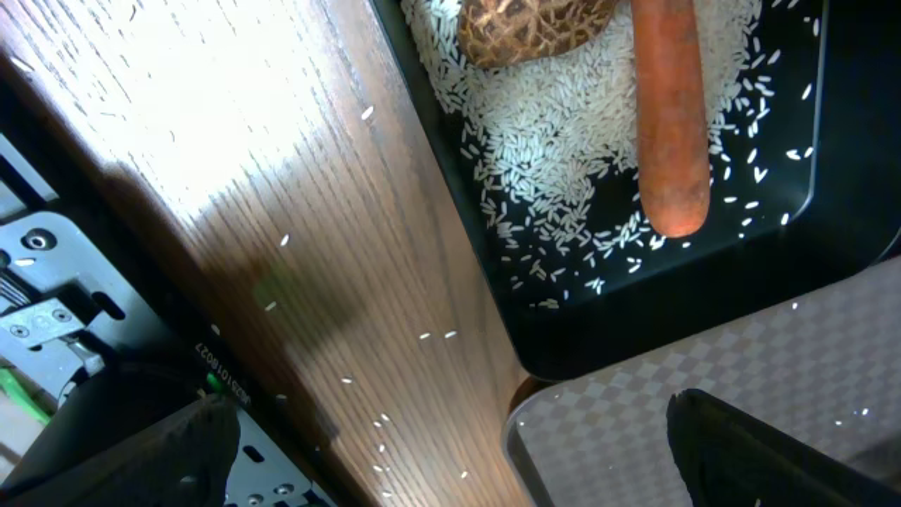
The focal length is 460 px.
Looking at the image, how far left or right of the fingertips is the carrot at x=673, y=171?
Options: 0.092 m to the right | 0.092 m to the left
0.092 m to the right
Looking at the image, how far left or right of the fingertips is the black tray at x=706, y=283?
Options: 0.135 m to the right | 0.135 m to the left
0.135 m to the right
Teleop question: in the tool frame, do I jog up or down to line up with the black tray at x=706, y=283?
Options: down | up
down
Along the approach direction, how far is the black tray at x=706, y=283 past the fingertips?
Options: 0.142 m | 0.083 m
0.142 m
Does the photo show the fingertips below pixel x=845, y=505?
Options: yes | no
no
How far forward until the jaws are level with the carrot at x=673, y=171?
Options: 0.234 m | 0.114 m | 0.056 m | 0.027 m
0.114 m
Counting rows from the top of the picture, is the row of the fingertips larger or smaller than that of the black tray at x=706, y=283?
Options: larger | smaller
larger
